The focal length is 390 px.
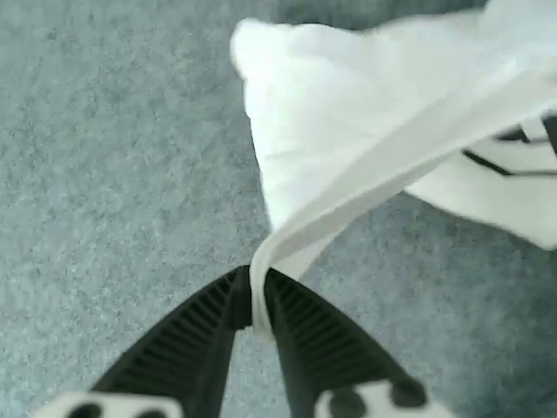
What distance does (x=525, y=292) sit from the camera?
0.24 m

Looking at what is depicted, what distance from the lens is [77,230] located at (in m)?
0.31

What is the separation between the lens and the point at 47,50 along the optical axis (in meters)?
0.31

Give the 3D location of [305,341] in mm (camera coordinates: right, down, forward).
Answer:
(7, 32, 96)

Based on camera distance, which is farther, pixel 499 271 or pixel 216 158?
pixel 216 158

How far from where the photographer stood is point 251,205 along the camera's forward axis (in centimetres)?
27.7

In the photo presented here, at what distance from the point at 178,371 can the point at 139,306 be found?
0.786 ft

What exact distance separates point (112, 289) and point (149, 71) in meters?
0.17

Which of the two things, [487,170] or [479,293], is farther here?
[479,293]

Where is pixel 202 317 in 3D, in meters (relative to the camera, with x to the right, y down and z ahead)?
(-0.020, 0.029, 0.104)

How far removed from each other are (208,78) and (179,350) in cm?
22.5

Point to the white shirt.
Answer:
(365,165)

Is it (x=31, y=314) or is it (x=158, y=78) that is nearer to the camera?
(x=158, y=78)

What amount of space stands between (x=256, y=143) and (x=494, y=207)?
0.490 ft

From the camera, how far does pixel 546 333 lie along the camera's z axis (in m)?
0.24

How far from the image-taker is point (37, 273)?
1.071ft

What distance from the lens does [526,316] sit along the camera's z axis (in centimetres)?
24.2

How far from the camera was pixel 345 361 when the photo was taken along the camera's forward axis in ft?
0.29
